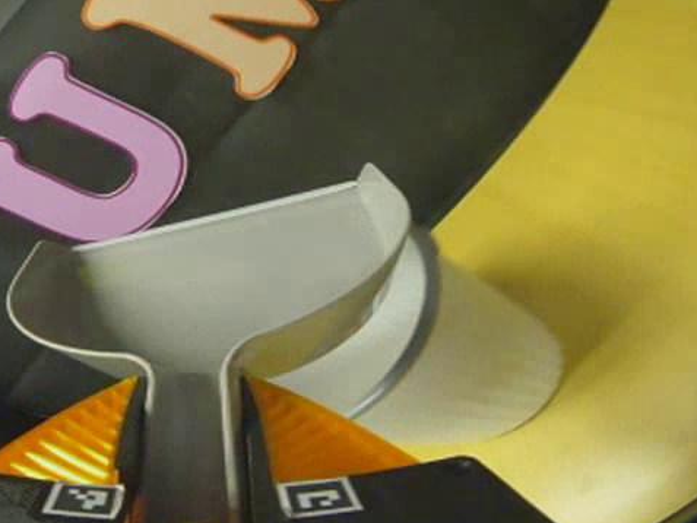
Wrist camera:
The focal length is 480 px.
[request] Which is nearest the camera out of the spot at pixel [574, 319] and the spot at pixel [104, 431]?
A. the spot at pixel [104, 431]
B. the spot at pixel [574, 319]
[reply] A.
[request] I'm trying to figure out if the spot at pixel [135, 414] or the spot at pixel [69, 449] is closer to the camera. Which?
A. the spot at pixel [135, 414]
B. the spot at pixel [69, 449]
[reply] B.
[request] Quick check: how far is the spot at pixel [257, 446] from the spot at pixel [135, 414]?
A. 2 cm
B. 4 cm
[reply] B.
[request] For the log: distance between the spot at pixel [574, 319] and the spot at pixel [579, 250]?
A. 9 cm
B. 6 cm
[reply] A.
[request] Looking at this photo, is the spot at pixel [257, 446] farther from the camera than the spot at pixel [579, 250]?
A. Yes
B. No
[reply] B.
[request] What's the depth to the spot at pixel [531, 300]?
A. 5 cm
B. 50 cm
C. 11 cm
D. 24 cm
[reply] B.
